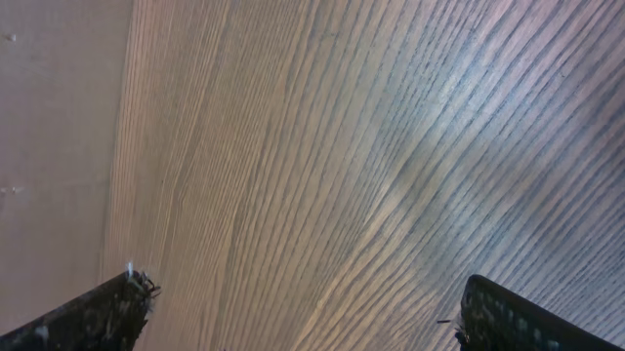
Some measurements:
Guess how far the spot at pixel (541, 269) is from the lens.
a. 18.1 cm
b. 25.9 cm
a
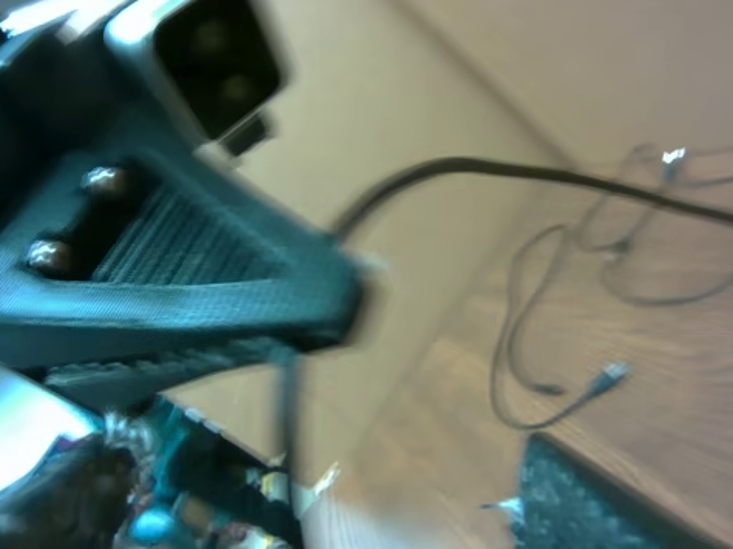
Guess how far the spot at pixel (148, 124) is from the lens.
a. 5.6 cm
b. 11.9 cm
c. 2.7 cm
b
